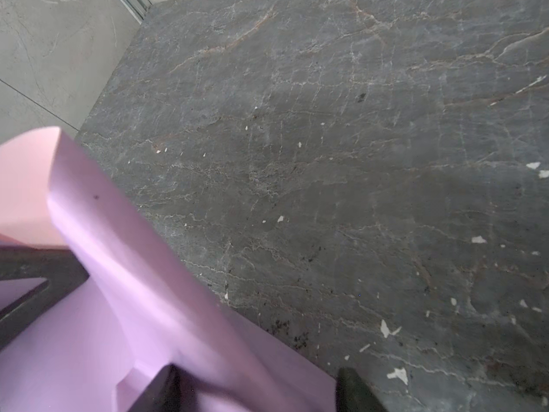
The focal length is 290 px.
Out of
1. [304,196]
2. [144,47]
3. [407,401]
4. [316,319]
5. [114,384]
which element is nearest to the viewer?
[114,384]

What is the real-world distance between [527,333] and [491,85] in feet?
0.505

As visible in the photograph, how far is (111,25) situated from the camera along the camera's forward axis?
0.603 m

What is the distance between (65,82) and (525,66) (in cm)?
69.6

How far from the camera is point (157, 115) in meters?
0.413

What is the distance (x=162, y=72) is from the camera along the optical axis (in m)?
0.453

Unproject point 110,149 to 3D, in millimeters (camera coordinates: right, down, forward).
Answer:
(-255, -82, 442)

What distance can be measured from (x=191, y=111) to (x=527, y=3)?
330 mm

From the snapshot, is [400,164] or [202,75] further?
[202,75]

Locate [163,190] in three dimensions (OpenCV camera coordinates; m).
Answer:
(-0.135, -0.017, 0.344)

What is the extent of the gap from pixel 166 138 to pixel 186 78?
3.70 inches

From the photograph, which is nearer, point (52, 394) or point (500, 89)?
point (52, 394)

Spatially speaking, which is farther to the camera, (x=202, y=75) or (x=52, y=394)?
(x=202, y=75)

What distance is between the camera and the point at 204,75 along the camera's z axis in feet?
1.286

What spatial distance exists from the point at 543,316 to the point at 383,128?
14.9 centimetres

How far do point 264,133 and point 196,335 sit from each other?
249 millimetres

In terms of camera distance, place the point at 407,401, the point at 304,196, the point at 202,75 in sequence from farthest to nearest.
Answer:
1. the point at 202,75
2. the point at 304,196
3. the point at 407,401

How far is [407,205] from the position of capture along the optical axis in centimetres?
21.1

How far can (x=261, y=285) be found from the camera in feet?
0.783

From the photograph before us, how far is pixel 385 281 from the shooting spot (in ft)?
0.650

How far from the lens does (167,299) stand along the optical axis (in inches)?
2.81

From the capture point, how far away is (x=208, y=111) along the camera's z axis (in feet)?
1.180

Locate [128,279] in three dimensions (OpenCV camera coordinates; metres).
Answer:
(-0.036, 0.017, 0.070)
